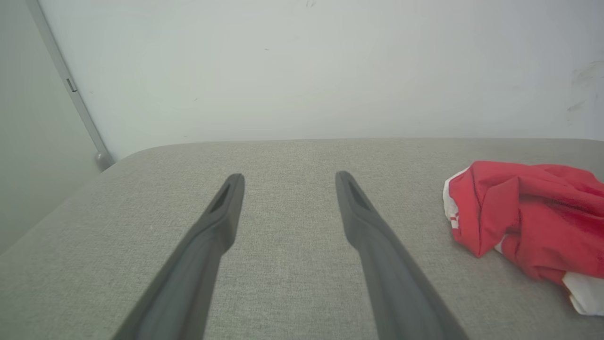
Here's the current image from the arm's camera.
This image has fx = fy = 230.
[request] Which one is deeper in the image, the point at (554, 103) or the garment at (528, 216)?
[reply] the point at (554, 103)
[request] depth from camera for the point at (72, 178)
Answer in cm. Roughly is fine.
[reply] roughly 61cm
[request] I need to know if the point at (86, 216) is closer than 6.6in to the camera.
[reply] no
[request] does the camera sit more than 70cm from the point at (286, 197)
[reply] no
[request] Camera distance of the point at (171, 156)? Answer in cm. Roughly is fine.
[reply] roughly 43cm
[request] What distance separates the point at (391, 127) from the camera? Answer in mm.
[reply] roughly 649mm
